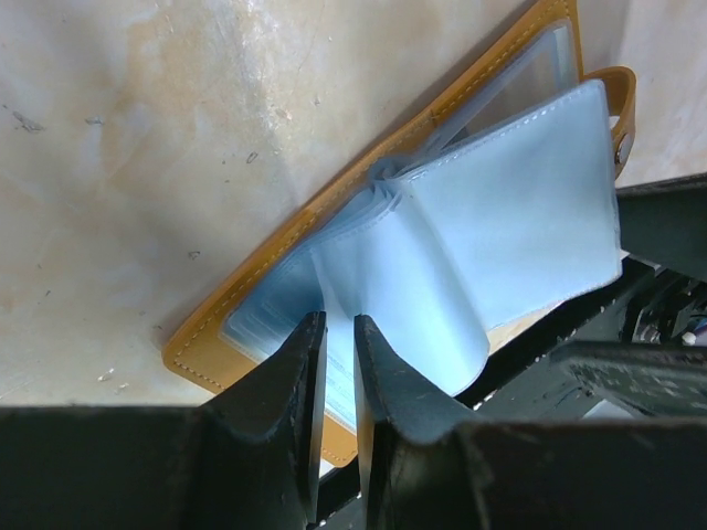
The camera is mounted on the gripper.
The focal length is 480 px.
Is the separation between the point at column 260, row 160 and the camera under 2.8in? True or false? False.
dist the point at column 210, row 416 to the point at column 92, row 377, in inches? 4.0
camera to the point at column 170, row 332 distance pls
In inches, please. 5.0
